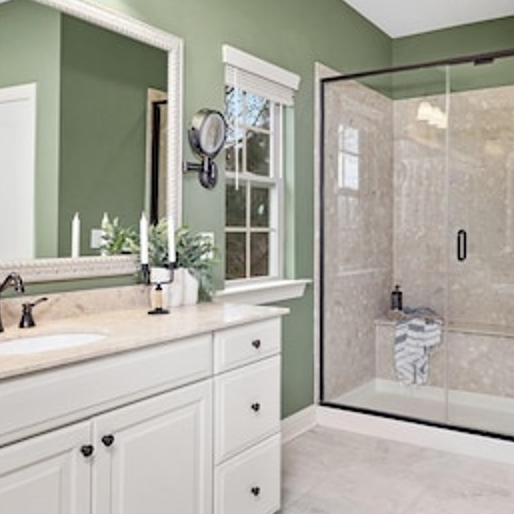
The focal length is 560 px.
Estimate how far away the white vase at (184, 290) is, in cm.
231.8
